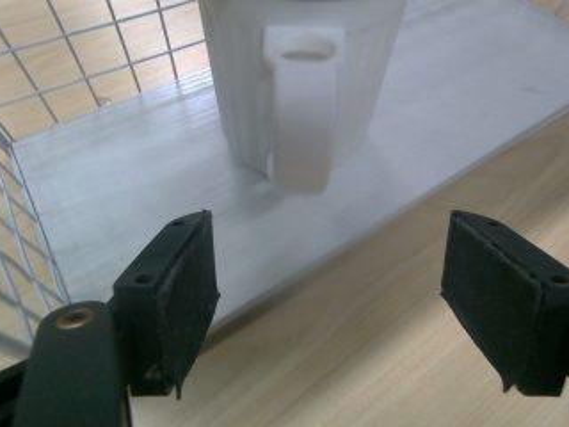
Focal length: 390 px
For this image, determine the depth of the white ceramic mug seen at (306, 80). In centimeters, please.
11.4 centimeters

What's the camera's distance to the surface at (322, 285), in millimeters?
191 millimeters

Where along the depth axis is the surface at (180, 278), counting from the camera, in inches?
3.1 inches

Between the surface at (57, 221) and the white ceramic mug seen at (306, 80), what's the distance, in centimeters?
14.7 centimeters

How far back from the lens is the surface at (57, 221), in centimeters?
19.1 centimeters

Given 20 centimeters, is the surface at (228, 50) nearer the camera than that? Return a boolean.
true

